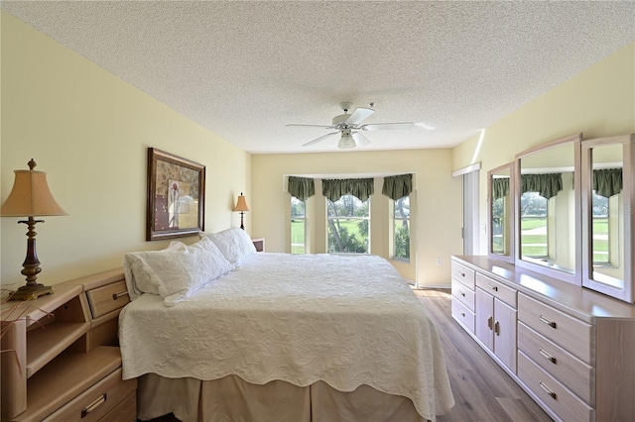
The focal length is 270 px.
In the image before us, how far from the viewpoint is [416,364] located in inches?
61.5

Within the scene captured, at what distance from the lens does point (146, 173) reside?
2.49 meters

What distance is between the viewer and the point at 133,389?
1.66m

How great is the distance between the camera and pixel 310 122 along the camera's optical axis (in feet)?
10.3

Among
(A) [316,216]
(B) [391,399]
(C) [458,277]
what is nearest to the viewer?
(B) [391,399]

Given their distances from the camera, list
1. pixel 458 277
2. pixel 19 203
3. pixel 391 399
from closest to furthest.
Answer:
pixel 19 203, pixel 391 399, pixel 458 277

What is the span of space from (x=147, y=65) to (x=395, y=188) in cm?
401

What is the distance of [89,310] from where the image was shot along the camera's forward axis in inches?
63.9

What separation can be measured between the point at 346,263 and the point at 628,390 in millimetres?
2035

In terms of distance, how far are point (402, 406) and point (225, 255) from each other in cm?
200

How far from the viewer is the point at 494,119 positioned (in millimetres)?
3129

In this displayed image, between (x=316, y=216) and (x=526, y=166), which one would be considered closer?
(x=526, y=166)

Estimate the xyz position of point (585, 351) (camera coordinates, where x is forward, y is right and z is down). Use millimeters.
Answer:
(1484, 1494, 781)

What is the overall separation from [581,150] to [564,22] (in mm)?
953

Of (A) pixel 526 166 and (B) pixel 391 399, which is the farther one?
(A) pixel 526 166

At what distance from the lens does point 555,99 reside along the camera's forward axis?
2.31 metres

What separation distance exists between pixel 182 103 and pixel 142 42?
3.28ft

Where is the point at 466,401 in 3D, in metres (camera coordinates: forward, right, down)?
(1.93, 1.08, 1.38)

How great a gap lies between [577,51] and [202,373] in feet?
10.6

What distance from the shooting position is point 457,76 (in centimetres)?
211

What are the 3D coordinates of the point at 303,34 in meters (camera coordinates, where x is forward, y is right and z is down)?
(1.60, -0.09, -1.06)

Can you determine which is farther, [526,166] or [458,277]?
[458,277]

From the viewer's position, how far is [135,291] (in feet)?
6.30
